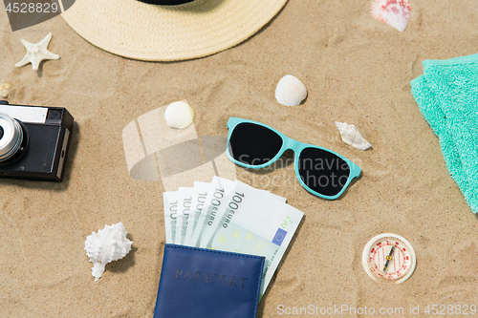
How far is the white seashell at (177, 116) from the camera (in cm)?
85.8
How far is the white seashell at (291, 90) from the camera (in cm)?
86.2
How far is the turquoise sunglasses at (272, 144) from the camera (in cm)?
85.5
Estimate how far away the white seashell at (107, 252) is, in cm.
82.7
